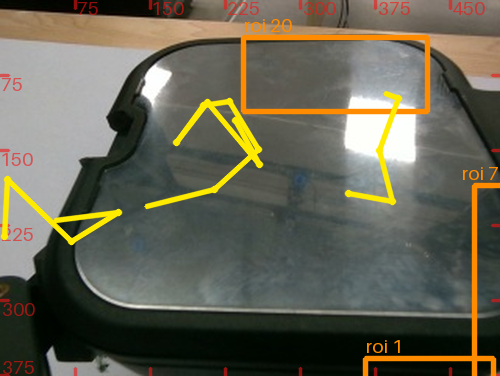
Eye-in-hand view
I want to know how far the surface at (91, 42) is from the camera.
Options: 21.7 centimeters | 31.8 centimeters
31.8 centimeters
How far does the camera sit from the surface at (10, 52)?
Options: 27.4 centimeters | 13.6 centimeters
27.4 centimeters
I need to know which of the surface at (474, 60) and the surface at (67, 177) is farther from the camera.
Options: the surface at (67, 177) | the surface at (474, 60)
the surface at (474, 60)
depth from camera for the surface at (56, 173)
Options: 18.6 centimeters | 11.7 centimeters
18.6 centimeters
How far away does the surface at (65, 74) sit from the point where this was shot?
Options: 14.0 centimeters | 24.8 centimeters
24.8 centimeters
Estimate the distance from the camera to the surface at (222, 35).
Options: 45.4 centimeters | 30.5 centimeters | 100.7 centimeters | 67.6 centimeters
30.5 centimeters
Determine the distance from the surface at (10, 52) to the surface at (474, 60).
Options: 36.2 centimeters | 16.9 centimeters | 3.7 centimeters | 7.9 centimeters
36.2 centimeters
